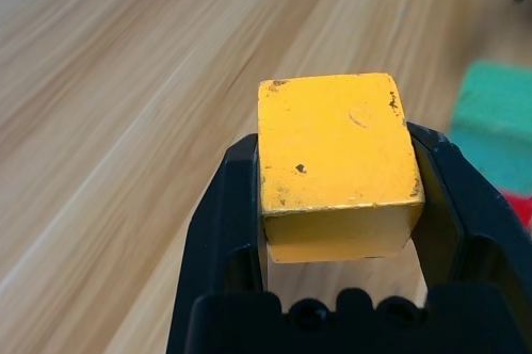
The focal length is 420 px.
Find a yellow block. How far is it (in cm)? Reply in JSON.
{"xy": [342, 194], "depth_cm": 10.3}
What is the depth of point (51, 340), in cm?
20.8
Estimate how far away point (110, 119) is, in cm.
31.8
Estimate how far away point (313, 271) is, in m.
0.21
